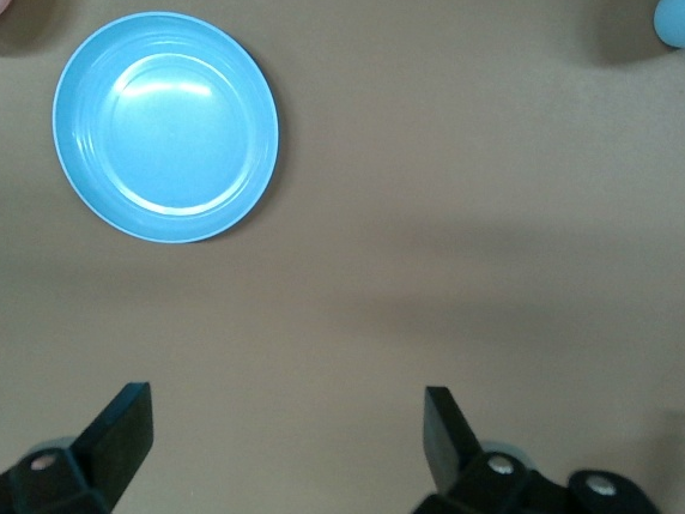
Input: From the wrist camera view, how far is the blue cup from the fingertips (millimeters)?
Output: 430 mm
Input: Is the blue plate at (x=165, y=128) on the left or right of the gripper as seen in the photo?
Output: Left
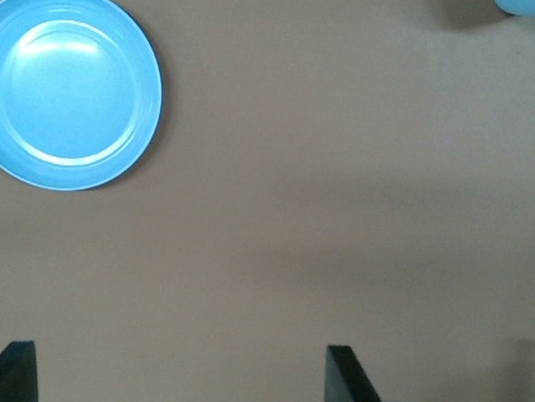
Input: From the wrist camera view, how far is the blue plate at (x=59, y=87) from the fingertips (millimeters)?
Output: 396 mm
